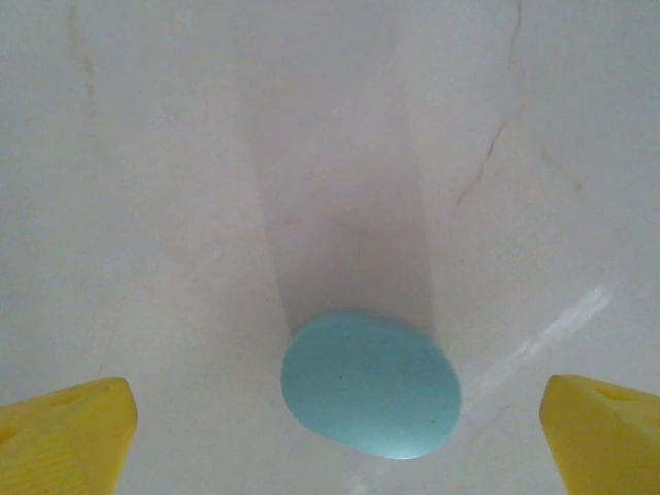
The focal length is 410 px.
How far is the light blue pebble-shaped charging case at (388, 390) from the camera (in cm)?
13.3
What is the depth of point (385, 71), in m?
0.149
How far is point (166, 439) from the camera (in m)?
0.159
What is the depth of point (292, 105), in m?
0.151
